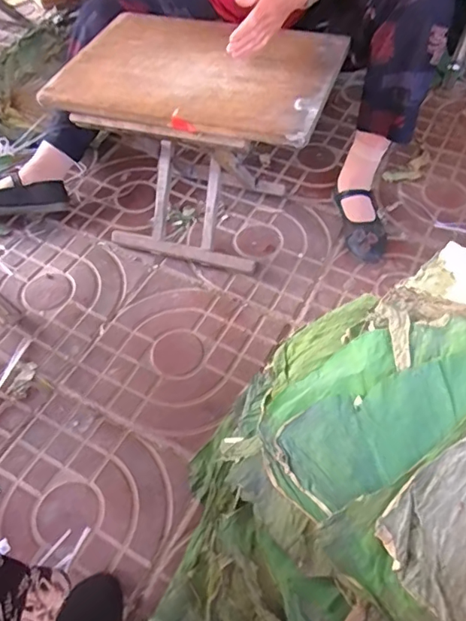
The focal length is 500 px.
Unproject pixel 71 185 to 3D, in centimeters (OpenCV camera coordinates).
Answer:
(-37.5, -29.0, 115.7)

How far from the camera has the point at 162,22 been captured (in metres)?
0.991

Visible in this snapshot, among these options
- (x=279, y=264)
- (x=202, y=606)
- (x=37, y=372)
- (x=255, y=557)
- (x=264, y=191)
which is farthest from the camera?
(x=264, y=191)

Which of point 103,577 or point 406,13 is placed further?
point 406,13

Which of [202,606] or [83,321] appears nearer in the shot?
[202,606]

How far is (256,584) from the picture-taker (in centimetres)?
55.8

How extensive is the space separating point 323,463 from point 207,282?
1.814ft

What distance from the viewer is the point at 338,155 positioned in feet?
4.000

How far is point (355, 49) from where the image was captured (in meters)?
0.958

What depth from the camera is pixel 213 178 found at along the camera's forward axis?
962mm

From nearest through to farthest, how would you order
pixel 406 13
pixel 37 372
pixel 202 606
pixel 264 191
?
pixel 202 606 → pixel 406 13 → pixel 37 372 → pixel 264 191

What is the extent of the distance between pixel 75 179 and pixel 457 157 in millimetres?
916

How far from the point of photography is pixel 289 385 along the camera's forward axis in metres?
0.565

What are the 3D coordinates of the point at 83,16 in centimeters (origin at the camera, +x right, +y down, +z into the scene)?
(-30.8, -60.8, 102.7)

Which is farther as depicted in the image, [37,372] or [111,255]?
[111,255]

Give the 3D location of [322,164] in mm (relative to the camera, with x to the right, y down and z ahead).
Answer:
(212, -349, 1190)

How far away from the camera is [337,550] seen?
1.513 feet

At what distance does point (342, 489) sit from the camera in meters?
0.480

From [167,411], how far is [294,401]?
1.114 feet

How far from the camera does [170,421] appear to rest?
2.678ft

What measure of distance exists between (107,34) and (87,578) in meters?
0.950

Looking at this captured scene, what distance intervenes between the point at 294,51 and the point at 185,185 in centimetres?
39.8

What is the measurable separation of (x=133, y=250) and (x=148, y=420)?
1.270 ft
